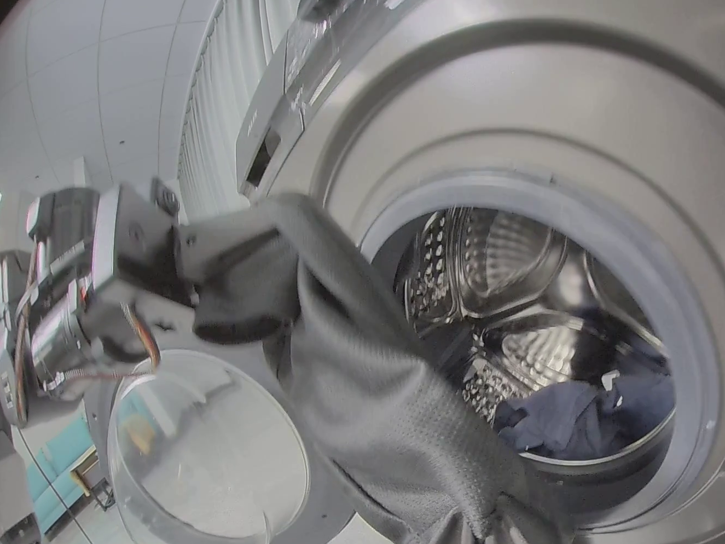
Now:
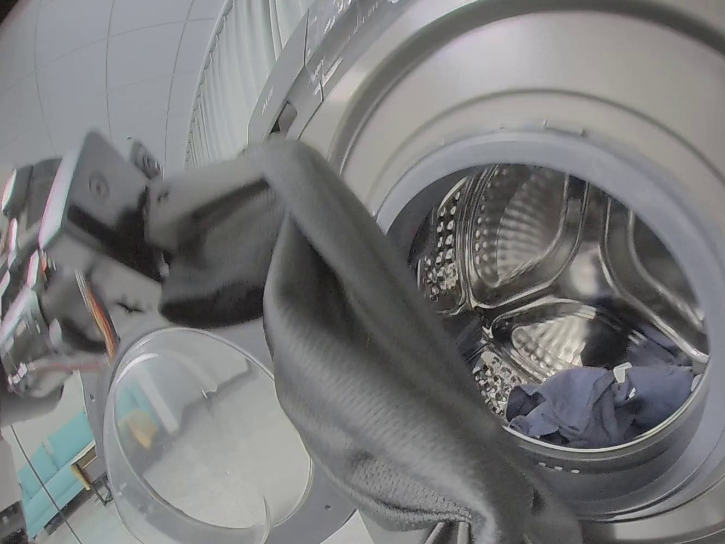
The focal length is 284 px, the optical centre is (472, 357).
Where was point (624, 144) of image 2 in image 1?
[592, 190]
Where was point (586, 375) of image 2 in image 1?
[570, 390]
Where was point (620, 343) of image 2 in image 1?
[607, 352]
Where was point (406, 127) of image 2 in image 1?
[384, 162]
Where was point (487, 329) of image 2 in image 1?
[478, 337]
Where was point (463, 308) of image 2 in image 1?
[454, 318]
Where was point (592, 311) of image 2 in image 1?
[579, 322]
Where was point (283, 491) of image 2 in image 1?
[282, 502]
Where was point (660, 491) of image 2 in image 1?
[633, 508]
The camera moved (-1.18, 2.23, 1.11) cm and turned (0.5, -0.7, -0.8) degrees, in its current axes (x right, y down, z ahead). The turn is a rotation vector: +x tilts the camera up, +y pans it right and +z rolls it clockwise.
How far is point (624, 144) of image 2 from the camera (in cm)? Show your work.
Same point in image 1: (592, 190)
Lens distortion: too large to triangulate
Depth by eye ~ 10.0 cm
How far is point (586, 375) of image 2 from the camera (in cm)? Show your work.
Same point in image 1: (570, 390)
Lens distortion: small
With the camera's turn undone = (570, 390) rotated by (-0.5, 0.7, 0.8) degrees = (574, 394)
Disparity in y = 394 - 375 = 19 px
Pixels from centre = 394 - 357 = 37 px
Depth = (focal length * move down - pixels from centre * move ahead) / disparity = (284 * 2.23 - 37 * 1.11) / 19 = (633.32 - 41.07) / 19 = 592.25 / 19 = 31.2 cm
